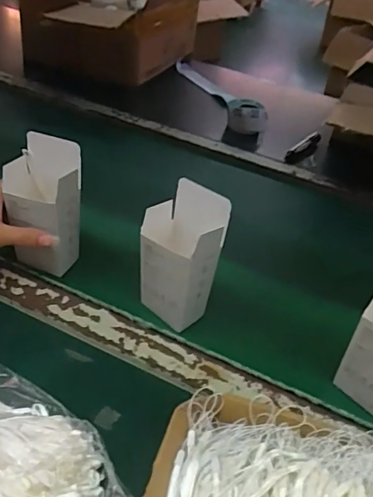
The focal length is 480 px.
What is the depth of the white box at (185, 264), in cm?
49.8
